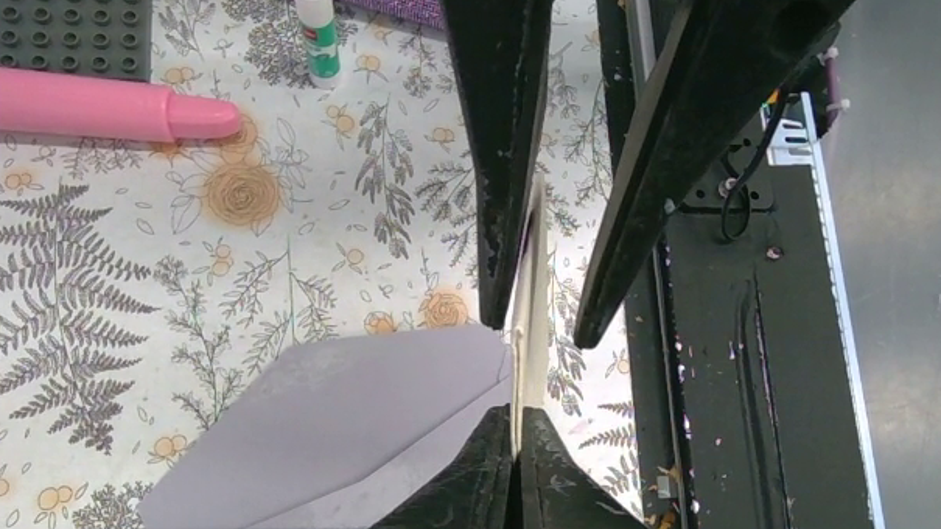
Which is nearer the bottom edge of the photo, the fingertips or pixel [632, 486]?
Pixel [632, 486].
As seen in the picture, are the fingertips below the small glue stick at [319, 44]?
Yes.
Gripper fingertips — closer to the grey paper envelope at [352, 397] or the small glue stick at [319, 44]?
The grey paper envelope.
